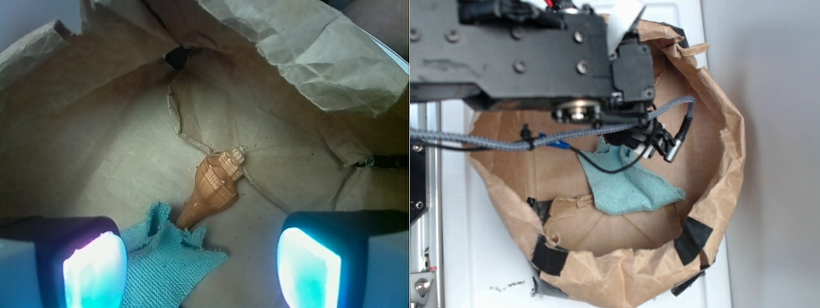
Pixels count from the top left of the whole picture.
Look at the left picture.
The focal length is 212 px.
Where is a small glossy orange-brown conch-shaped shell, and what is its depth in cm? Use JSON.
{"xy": [216, 187], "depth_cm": 13.1}
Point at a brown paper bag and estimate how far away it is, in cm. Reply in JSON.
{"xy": [116, 134], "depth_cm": 16.0}
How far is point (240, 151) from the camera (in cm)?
14.0
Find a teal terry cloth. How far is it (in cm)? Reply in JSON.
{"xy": [163, 264], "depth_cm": 13.9}
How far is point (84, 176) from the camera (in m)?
0.157
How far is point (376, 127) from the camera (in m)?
0.104
